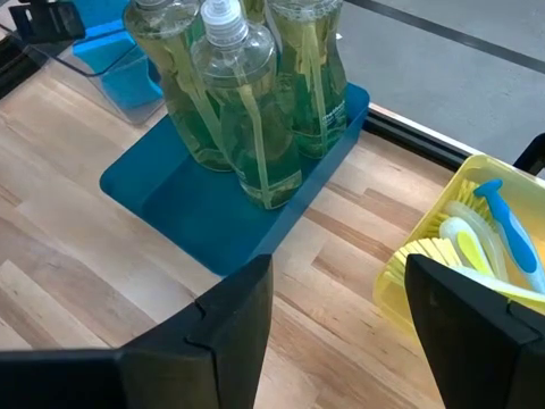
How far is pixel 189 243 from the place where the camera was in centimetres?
42.1

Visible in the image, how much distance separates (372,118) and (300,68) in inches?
5.91

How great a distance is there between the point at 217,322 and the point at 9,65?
0.683 meters

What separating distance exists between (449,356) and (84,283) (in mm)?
419

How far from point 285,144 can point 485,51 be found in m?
1.741

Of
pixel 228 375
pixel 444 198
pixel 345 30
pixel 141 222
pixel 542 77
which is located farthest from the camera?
pixel 345 30

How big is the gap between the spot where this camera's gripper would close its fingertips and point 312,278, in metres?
0.281

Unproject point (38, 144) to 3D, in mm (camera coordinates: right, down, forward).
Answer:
(-310, -80, 519)

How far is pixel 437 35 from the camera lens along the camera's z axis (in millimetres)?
1709

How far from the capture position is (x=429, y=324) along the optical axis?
0.086 metres

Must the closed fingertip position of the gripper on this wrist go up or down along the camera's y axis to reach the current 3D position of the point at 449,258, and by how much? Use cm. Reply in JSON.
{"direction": "down", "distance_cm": 2.7}

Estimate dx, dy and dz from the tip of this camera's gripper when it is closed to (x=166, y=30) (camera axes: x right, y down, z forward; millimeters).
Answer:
(-101, -150, 179)

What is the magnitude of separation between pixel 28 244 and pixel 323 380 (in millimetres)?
363

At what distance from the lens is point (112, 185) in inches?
15.94

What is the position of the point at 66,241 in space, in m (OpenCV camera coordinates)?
(-0.234, 0.042, 0.445)

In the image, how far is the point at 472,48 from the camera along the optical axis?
1.642m

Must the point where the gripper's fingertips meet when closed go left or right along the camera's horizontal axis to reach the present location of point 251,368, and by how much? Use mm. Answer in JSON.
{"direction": "left", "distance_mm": 26}

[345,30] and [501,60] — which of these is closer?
[501,60]

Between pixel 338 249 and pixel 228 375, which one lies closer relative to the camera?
pixel 228 375

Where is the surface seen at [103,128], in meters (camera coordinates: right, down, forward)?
(-0.224, -0.102, 0.517)

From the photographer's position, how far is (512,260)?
32.9cm

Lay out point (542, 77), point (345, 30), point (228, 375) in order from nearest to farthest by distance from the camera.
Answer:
point (228, 375)
point (542, 77)
point (345, 30)

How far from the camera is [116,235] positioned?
43.8 cm

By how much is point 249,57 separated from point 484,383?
0.791 feet

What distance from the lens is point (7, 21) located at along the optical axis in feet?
2.150

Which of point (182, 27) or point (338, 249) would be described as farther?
point (338, 249)

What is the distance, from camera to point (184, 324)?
66mm
